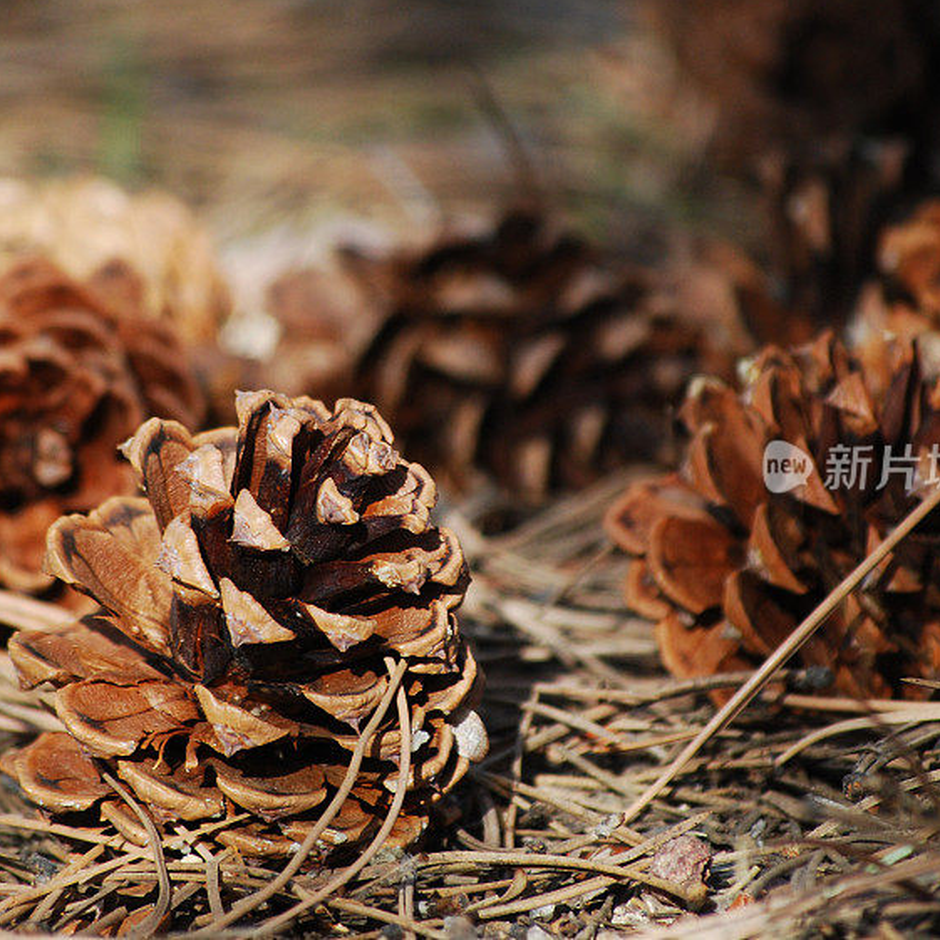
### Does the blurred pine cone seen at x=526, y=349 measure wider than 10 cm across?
no

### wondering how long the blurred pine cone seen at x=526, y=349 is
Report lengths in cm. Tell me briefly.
My estimate is 8.5 cm.

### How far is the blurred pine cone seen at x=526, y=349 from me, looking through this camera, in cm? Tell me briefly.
Looks like 26.6 cm.

